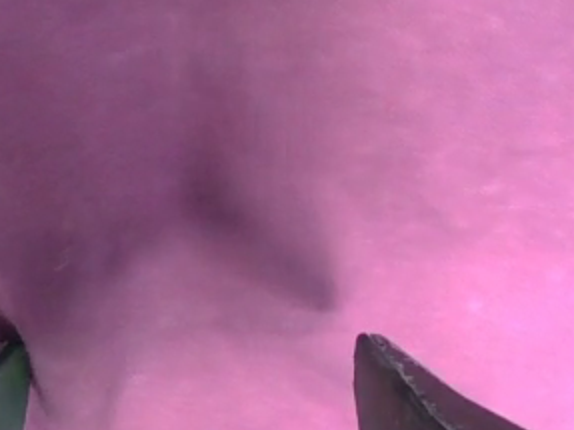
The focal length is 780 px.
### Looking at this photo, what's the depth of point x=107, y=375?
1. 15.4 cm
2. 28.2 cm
1. 15.4 cm

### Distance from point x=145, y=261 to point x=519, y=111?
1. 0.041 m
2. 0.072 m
2. 0.072 m

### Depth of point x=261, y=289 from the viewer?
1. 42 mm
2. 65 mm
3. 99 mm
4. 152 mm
4. 152 mm

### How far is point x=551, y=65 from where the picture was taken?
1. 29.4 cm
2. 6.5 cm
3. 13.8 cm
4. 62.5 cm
3. 13.8 cm

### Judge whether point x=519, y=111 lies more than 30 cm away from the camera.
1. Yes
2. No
2. No

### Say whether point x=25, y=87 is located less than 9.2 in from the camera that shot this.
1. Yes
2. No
1. Yes

